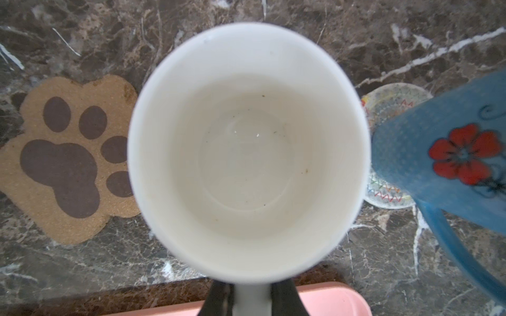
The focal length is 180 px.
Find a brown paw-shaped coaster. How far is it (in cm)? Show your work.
Pixel: (64, 173)
Endpoints: (66, 79), (70, 243)
Size in pixels = sqrt((70 - 66)^2 + (243 - 79)^2) = 164 px
Actual size: about 11.9 cm
Distance = focal length * actual size / size in pixels = 180 * 11.9 / 164 = 13.1 cm
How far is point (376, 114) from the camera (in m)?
0.159
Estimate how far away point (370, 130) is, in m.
0.159
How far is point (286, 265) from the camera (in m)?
0.060
